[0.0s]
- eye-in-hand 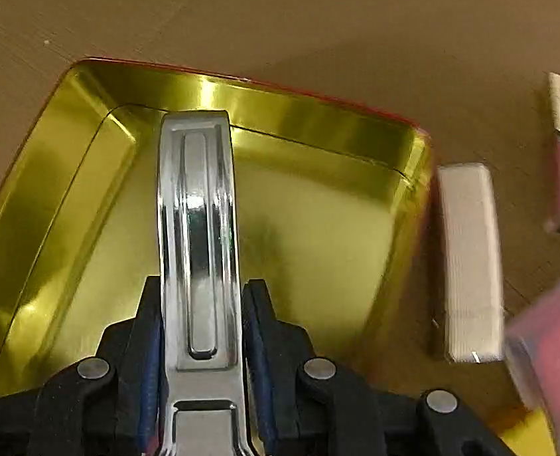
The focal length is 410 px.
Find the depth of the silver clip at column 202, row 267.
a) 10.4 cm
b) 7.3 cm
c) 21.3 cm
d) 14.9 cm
a)
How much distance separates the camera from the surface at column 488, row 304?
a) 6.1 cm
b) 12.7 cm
b)
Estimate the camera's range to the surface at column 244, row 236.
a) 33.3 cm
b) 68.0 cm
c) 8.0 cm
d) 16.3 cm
d)
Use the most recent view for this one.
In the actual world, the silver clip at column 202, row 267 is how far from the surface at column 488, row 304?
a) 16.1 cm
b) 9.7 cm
b)
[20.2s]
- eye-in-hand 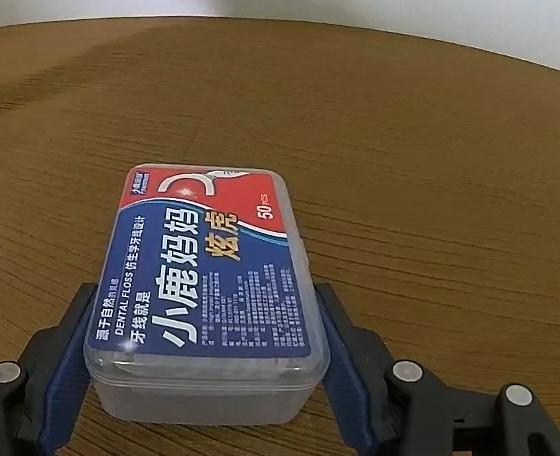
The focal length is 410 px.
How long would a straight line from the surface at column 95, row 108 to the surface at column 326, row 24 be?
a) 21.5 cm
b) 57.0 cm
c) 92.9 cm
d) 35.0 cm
a)
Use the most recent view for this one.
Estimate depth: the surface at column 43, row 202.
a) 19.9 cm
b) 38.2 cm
a)
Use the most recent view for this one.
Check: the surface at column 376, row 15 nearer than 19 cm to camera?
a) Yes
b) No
b)
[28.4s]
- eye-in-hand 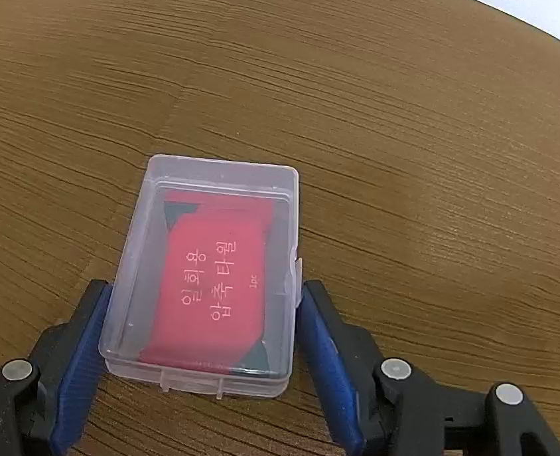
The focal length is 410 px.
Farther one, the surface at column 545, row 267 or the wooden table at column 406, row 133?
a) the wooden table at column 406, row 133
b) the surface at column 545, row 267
a)
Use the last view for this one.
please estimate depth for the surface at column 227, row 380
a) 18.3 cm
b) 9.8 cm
b)
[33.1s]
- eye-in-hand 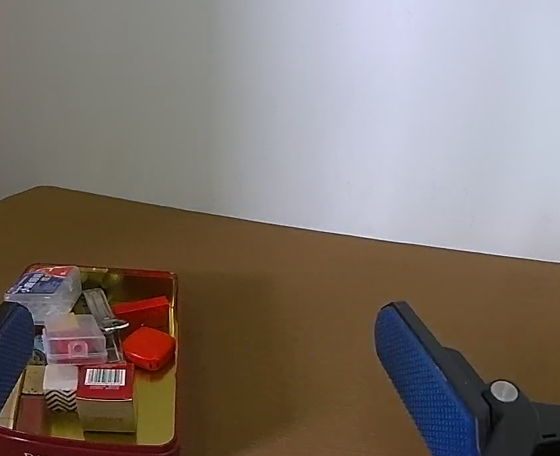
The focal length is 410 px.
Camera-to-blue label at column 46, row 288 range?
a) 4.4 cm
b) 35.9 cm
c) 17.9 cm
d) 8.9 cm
b)
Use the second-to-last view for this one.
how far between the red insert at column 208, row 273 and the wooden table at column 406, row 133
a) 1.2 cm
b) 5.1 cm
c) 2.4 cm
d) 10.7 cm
d)
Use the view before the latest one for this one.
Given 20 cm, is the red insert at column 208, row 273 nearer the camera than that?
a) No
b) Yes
b)
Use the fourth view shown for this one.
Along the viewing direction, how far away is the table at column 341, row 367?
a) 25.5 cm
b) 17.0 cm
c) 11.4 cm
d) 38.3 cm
d)
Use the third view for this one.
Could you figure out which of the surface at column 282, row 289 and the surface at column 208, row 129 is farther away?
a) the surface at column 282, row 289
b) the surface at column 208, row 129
b)
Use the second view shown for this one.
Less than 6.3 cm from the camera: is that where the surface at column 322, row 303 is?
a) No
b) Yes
a)
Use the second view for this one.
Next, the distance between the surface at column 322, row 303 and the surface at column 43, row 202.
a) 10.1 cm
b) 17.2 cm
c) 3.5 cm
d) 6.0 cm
b)
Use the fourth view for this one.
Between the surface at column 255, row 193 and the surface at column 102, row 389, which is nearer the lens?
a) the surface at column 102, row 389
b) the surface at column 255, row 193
a)
